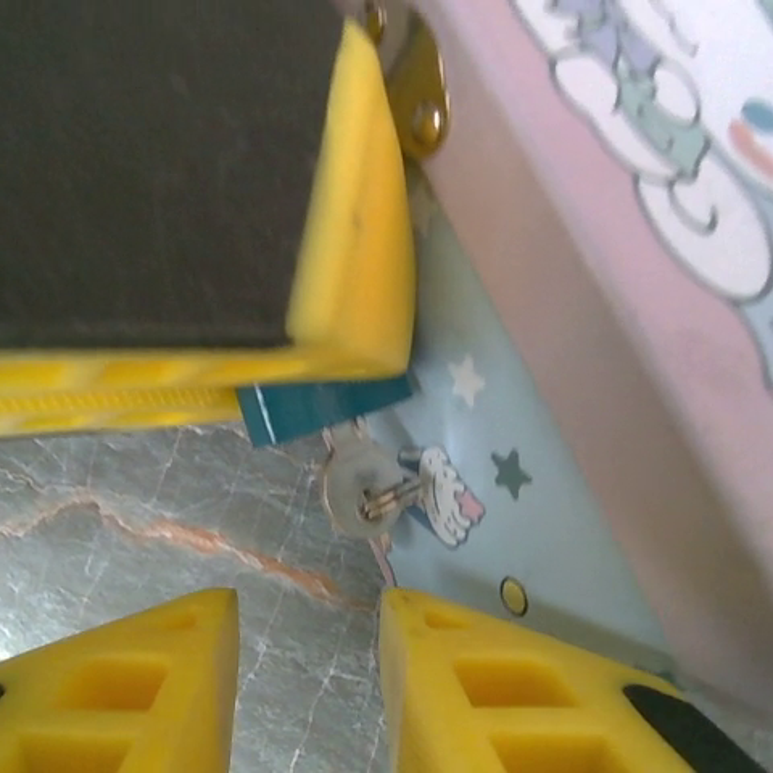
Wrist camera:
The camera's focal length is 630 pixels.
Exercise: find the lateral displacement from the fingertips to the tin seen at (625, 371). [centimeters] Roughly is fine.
3 cm to the right
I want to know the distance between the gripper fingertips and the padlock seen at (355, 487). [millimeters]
~22 mm
